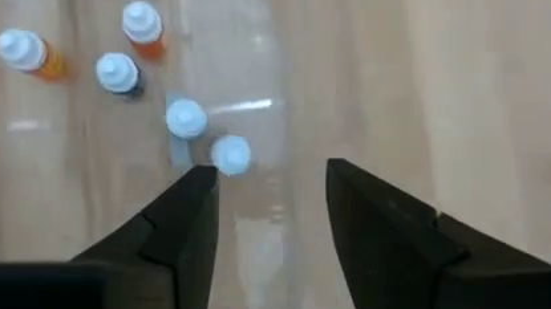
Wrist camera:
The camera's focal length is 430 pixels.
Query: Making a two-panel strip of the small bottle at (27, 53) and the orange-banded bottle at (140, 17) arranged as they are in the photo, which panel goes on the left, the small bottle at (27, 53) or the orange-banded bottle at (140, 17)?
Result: The small bottle.
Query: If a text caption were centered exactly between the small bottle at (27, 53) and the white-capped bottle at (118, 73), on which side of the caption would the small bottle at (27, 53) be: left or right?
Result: Left.
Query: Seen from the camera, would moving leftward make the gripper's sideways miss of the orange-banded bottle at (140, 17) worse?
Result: No.
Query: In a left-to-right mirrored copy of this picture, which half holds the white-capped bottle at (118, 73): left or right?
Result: Right.
